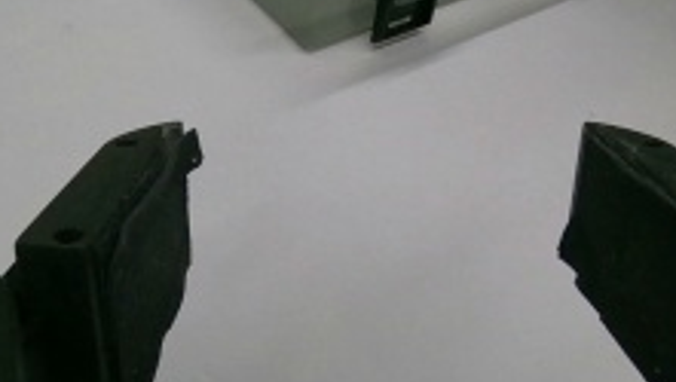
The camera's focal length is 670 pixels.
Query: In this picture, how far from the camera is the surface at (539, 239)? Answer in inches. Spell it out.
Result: Eight inches
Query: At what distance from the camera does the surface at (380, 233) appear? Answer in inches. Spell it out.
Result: Seven inches
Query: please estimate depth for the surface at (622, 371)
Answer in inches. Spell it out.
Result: Seven inches
